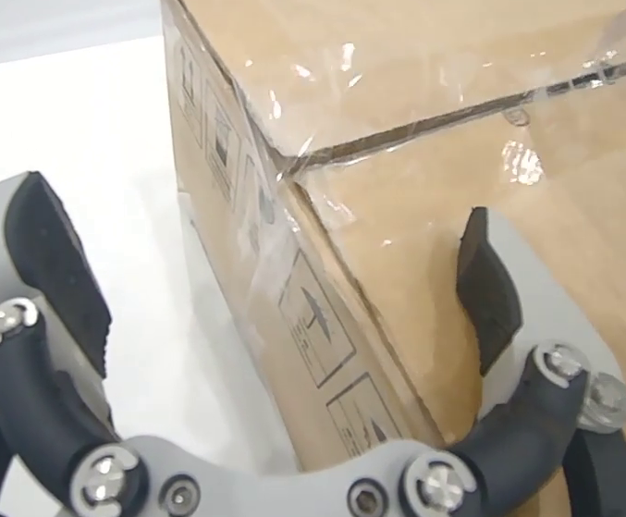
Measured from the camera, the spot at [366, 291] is 12.1 cm away.
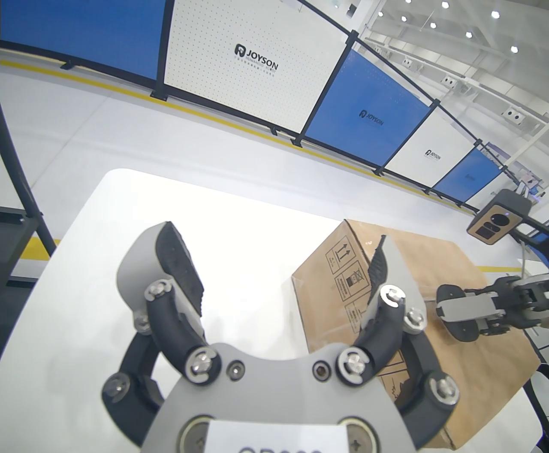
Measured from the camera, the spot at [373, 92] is 226.0 cm away.
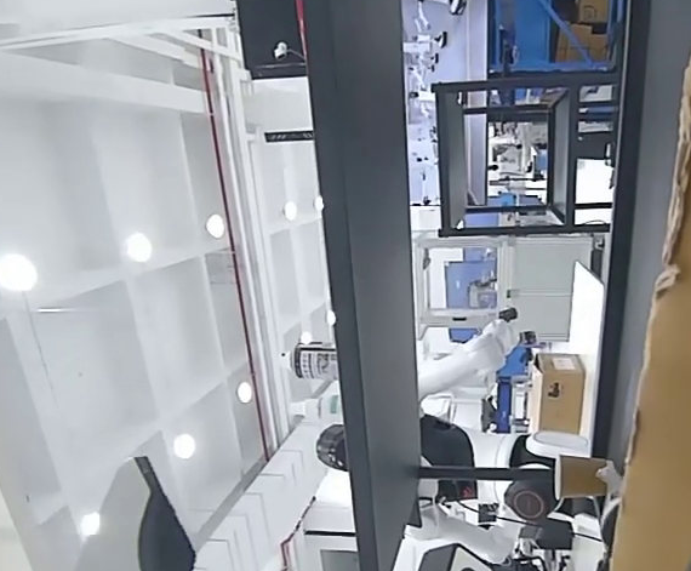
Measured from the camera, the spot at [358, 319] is 62.0 cm away.
